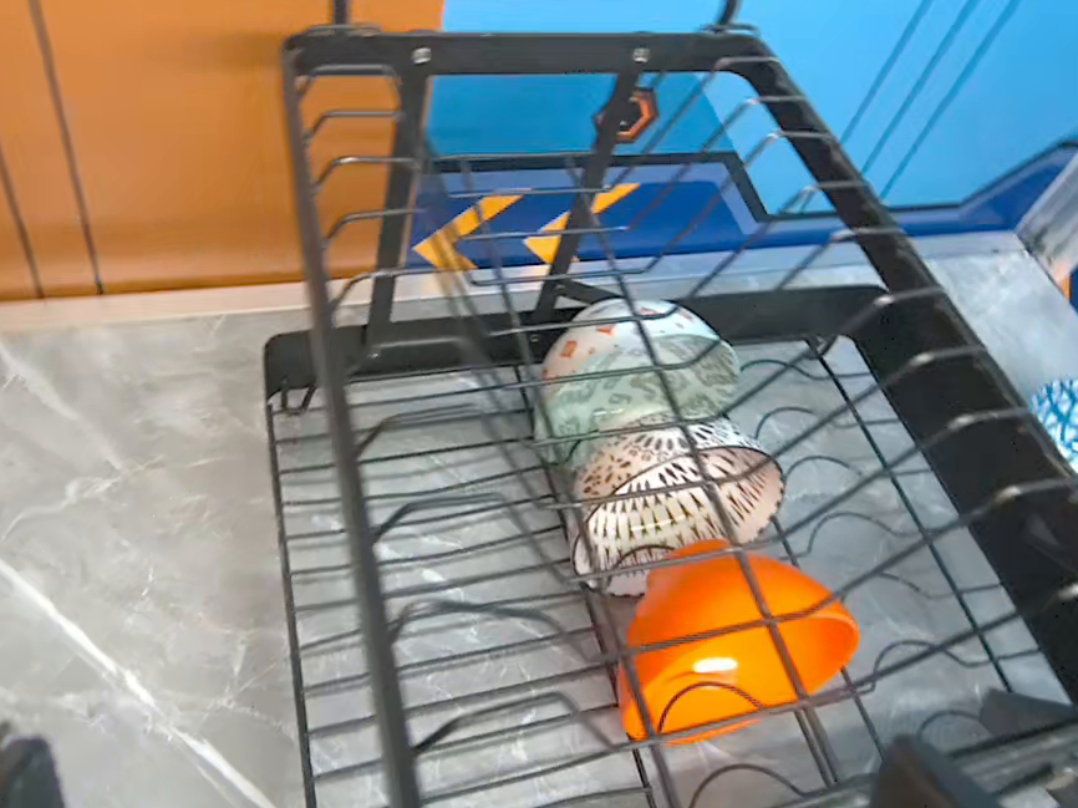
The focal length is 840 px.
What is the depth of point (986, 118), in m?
0.643
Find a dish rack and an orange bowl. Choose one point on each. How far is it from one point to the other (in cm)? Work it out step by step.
Dish rack: at (446, 631), depth ≈ 43.4 cm
Orange bowl: at (712, 674), depth ≈ 37.8 cm
Gap across the image ≈ 12.2 cm
Depth gap = 43.4 - 37.8 = 5.6 cm
Distance = √(gap across the image² + depth gap²) = √(12.2² + 5.6²) = 13.4 cm
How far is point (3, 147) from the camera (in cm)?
45.5
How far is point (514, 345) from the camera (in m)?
0.515
